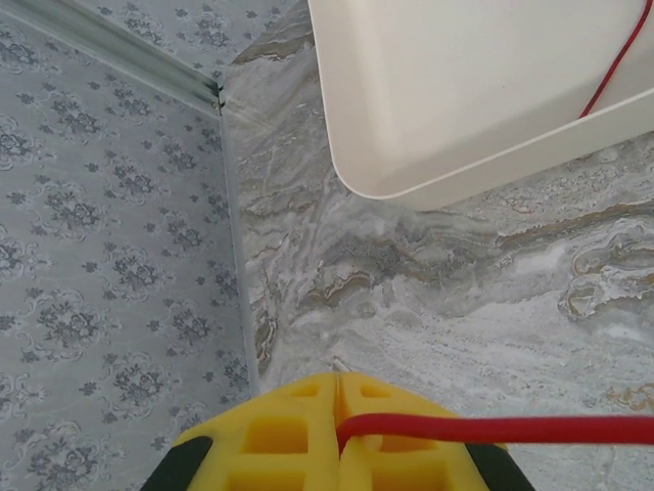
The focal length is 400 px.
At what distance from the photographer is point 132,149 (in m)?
0.484

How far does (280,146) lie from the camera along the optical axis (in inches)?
18.18

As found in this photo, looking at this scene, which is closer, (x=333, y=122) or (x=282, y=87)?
(x=333, y=122)

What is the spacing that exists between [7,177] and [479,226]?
1.376 ft

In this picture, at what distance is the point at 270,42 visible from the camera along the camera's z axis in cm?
50.8

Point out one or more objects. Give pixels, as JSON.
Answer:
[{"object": "red cable", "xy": [511, 430]}]

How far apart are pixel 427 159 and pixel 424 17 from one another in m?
0.138

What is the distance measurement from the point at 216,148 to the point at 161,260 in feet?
0.716

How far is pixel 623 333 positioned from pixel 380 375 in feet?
0.579

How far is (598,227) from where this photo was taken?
0.260 meters

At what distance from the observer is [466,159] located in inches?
12.56

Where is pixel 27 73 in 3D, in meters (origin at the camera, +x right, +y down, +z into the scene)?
(-0.319, -0.181, 0.415)

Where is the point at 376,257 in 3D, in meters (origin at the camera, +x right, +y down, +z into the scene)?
(0.040, 0.010, 0.359)

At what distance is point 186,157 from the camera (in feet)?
1.809

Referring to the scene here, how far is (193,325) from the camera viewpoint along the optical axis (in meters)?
0.465

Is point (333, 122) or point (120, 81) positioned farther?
point (120, 81)

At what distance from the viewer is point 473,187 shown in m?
0.282
